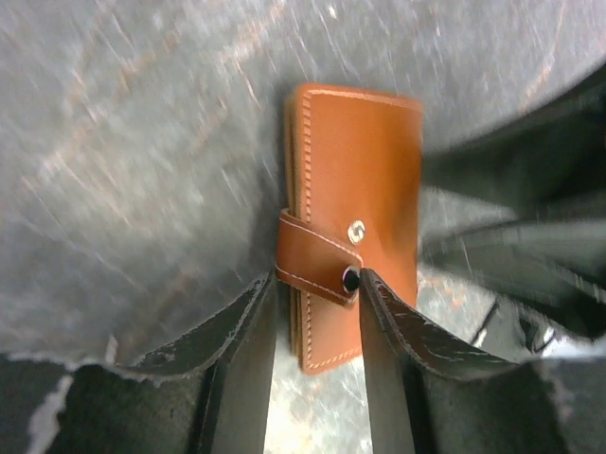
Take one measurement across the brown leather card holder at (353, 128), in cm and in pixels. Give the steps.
True size ≈ 11.1 cm
Edges: (343, 361), (352, 88)
Apparent size = √((352 - 343)² + (361 - 88)²) = 273 px
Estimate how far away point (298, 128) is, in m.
0.141
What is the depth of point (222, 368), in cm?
6.7
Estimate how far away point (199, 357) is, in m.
0.074
